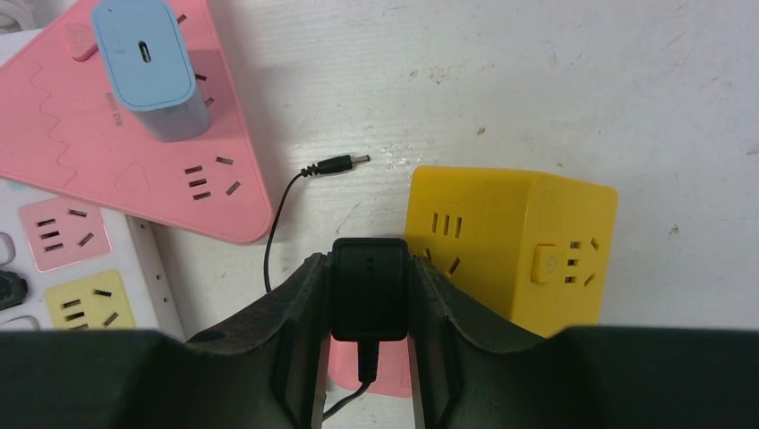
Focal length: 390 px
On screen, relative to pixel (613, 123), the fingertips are lower.
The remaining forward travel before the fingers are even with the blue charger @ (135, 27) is 0.059 m.
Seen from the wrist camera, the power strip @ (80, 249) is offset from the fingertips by 0.145 m left.
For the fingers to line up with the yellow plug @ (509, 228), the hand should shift 0.045 m right.
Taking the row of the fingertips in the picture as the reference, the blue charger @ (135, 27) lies above it.
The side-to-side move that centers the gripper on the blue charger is 0.084 m left.
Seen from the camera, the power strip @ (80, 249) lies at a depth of 0.191 m.
